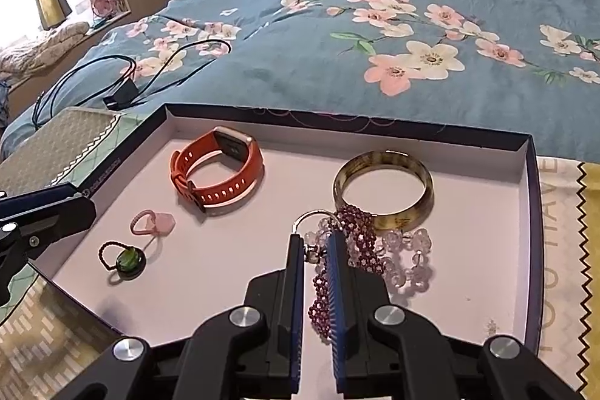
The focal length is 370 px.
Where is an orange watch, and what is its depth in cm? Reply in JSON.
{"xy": [231, 142], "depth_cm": 26.5}
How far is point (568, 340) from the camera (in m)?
0.13
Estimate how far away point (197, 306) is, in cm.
18.8
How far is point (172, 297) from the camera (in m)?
0.19
